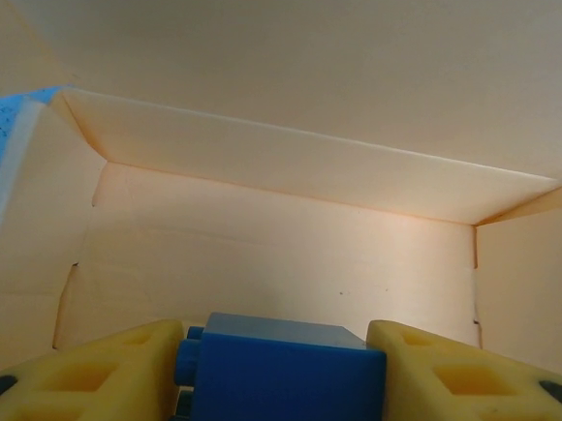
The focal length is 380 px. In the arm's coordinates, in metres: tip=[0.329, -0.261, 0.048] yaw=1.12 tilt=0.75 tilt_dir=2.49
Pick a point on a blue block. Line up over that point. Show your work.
Blue block: at (272, 376)
Spot straight below the gripper: (274, 340)
Offset right in the image ≈ -0.005 m
Offset up in the image ≈ -0.004 m
Image right, in the arm's axes = (cos(yaw), sin(yaw)) = (cos(1.12), sin(1.12)) = (0.436, 0.900)
Image up, in the arm's axes = (-sin(yaw), cos(yaw)) = (-0.900, 0.436)
Move = offset right × image right + offset up × image up = -0.005 × (0.436, 0.900) + (-0.004) × (-0.900, 0.436) = (0.001, -0.006) m
Target = tip + move = (0.329, -0.261) + (0.001, -0.006) = (0.330, -0.267) m
Length of the move = √(0.001² + (-0.006)²) = 0.006 m
Lined up already (within 0.02 m)? 0.006 < 0.02, so yes
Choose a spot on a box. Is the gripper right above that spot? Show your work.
Box: at (309, 146)
Spot straight below the gripper: (274, 340)
Offset right in the image ≈ 0.009 m
Offset up in the image ≈ 0.052 m
Image right, in the arm's axes = (cos(yaw), sin(yaw)) = (cos(1.12), sin(1.12)) = (0.436, 0.900)
Image up, in the arm's axes = (-sin(yaw), cos(yaw)) = (-0.900, 0.436)
Move = offset right × image right + offset up × image up = 0.009 × (0.436, 0.900) + 0.052 × (-0.900, 0.436) = (-0.043, 0.031) m
Target = tip + move = (0.329, -0.261) + (-0.043, 0.031) = (0.286, -0.230) m
Length of the move = √((-0.043)² + 0.031²) = 0.053 m
Lined up (within 0.02 m)? 0.053 ≥ 0.02, so no
